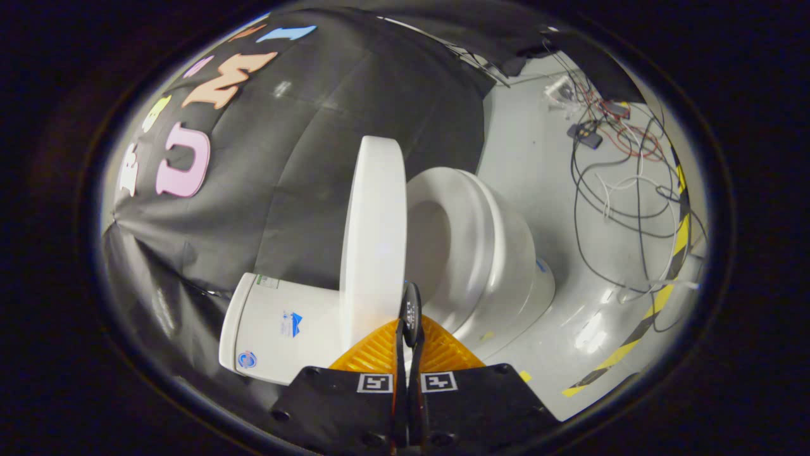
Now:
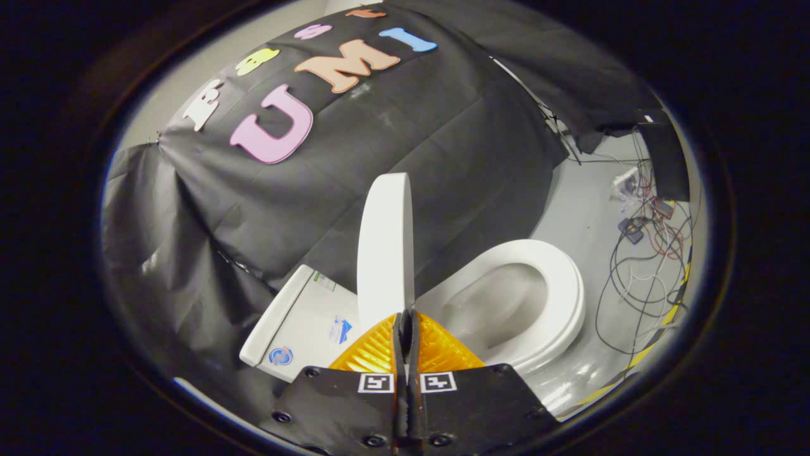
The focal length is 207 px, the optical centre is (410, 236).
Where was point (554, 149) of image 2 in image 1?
[475, 80]
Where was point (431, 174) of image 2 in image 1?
[334, 140]
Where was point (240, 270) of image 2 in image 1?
[214, 296]
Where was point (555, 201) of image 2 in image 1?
[493, 128]
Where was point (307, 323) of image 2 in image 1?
[258, 327]
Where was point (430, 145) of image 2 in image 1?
[323, 115]
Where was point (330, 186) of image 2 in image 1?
[246, 191]
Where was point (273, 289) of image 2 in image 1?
hidden
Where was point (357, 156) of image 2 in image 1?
[259, 153]
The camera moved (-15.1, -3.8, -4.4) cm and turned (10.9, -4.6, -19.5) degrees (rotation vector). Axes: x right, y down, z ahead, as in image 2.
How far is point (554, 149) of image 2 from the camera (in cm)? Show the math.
Same point in image 1: (475, 80)
Lens distortion: too large to triangulate
Depth ≈ 80.2 cm
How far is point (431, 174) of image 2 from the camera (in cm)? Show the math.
Same point in image 1: (334, 140)
Lens distortion: too large to triangulate
Depth ≈ 65.4 cm
